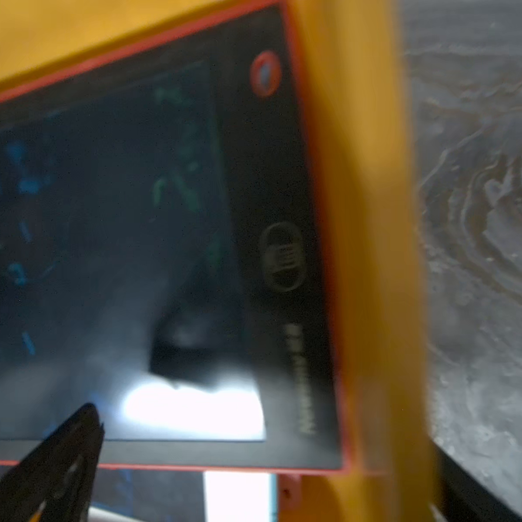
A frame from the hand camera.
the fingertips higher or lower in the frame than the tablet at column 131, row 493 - higher
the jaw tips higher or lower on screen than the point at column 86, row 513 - higher
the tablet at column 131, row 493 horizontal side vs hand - left
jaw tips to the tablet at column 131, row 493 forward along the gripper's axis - 11 mm
